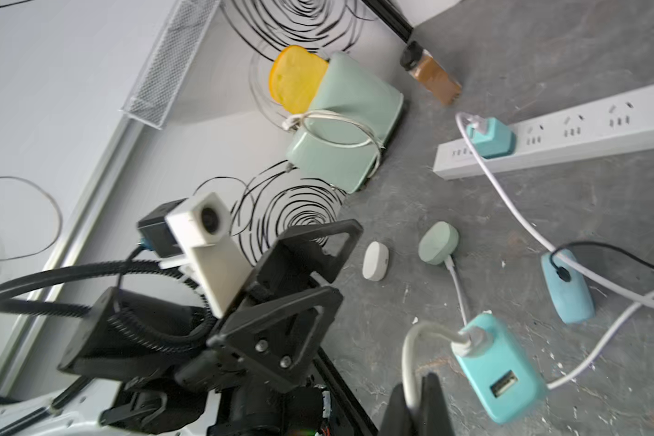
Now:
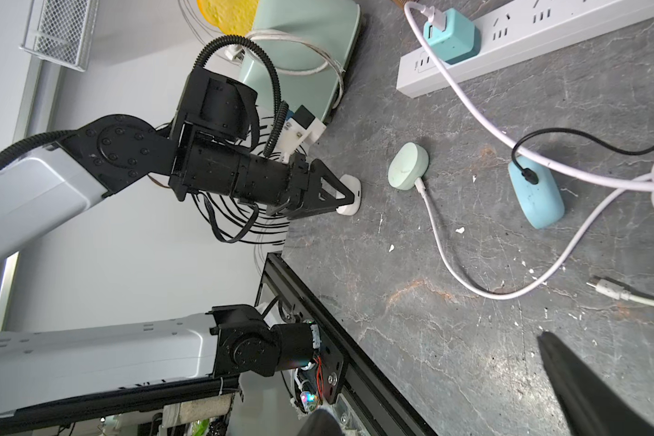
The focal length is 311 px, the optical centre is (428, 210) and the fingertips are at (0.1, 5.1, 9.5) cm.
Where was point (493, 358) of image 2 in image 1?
out of view
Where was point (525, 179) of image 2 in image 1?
[558, 276]
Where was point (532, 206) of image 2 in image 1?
[563, 301]
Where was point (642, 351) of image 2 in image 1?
out of view
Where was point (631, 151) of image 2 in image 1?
out of view
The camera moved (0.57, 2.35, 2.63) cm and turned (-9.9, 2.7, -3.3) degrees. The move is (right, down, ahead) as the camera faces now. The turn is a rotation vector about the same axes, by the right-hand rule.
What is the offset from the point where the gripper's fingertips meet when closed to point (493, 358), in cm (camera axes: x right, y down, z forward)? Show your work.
In image 1: out of view, so can't triangulate
Depth ≈ 27.6 cm
Right of the camera ≈ 5.8 cm
Down from the camera ≈ 12.3 cm
From the fingertips = (right, down, depth) − fingertips = (5.8, 12.3, 27.6) − (0.1, 5.1, 9.5) = (5.7, 7.2, 18.1) cm
Would closing now pinch that exact spot? no
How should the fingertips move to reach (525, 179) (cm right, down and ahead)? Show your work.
In image 1: (558, 276)
Lens distortion: small, but non-square pixels can throw off triangulation
Depth ≈ 26.6 cm
Right of the camera ≈ 8.3 cm
Down from the camera ≈ -2.5 cm
From the fingertips = (right, down, depth) − fingertips = (8.3, -2.5, 26.6) − (0.1, 5.1, 9.5) = (8.2, -7.6, 17.1) cm
Would closing now pinch that exact spot? no
